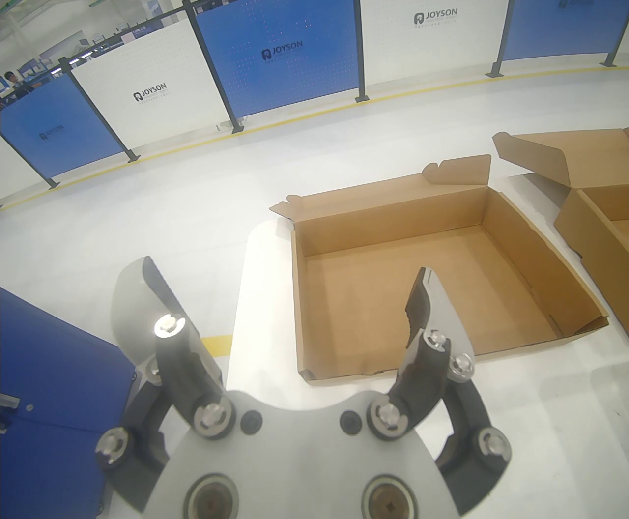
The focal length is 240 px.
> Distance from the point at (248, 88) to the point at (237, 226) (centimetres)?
~192 centimetres.
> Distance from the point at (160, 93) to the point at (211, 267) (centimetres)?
~249 centimetres.
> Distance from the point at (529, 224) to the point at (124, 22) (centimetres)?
~383 centimetres.
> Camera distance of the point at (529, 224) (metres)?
~0.29 metres.
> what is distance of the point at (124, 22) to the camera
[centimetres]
~220 centimetres.
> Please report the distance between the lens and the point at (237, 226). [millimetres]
~1745 millimetres.
